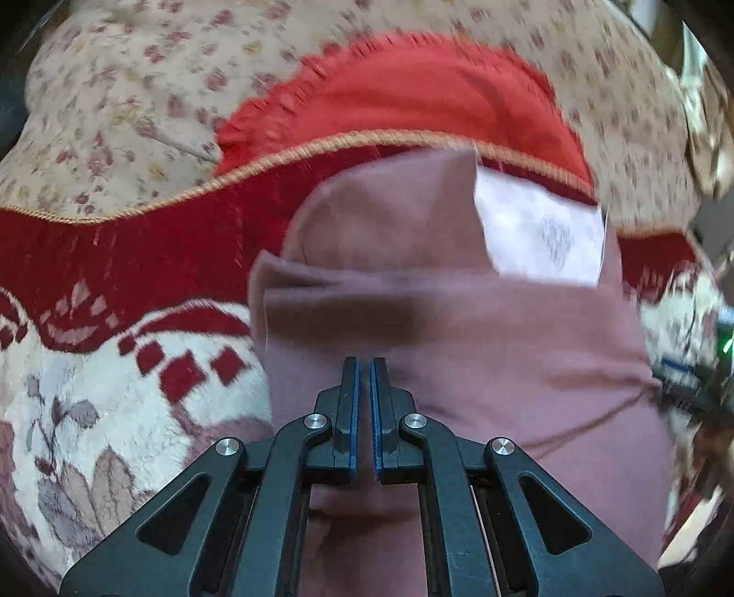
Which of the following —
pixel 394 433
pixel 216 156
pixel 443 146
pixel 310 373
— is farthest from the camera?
pixel 216 156

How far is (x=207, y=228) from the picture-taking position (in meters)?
0.176

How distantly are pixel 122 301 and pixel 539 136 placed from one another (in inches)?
14.47

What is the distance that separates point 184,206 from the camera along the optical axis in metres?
0.182

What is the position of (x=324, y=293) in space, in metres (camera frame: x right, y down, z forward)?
(-0.019, -0.003, 0.134)

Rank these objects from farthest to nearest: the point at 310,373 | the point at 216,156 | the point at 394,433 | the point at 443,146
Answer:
the point at 216,156, the point at 443,146, the point at 310,373, the point at 394,433

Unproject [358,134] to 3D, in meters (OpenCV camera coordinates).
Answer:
(-0.003, -0.110, 0.164)

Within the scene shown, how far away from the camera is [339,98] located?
0.549ft

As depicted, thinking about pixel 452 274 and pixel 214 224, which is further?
pixel 214 224

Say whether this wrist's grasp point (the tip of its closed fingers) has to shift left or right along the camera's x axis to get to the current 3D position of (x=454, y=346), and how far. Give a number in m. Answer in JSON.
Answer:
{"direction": "right", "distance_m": 0.046}

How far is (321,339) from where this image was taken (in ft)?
0.441

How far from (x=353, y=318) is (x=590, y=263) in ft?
0.685

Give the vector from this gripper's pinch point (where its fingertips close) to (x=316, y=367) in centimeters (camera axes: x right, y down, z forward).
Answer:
(-2.2, -0.3, 0.2)

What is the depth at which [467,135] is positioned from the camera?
16.8 centimetres

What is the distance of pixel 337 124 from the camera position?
0.552ft

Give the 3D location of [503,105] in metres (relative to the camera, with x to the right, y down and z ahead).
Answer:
(0.112, -0.157, 0.167)

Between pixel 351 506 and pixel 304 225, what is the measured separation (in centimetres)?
14.0

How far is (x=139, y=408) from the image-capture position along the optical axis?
12.0 cm

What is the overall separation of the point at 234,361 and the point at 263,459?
0.330ft

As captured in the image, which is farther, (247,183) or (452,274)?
(247,183)

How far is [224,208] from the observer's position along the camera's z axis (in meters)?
0.175

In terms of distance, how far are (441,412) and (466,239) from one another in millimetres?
93

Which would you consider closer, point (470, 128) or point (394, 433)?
point (394, 433)

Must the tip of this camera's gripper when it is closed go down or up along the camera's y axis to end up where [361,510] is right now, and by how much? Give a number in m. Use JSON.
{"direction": "down", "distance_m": 0.057}

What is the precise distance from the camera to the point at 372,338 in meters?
0.135

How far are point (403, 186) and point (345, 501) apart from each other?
0.499 feet

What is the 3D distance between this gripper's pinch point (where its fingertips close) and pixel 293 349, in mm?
37
